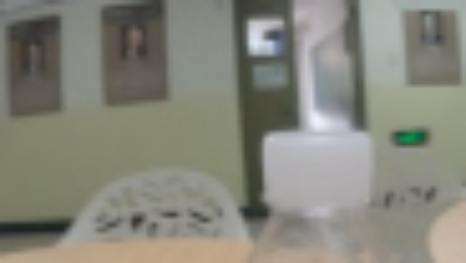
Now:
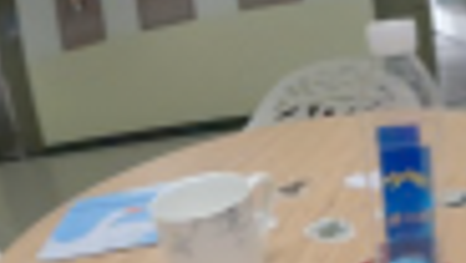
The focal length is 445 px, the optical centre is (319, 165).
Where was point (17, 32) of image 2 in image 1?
out of view
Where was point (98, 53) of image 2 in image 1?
out of view
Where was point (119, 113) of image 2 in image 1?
out of view
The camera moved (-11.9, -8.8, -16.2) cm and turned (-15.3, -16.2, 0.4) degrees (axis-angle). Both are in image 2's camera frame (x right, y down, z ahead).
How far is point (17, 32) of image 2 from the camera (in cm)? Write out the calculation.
Match in image 1: out of view, so can't triangulate
Depth ≈ 395.9 cm
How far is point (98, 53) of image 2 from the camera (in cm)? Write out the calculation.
Match in image 1: out of view, so can't triangulate
Depth ≈ 403.0 cm
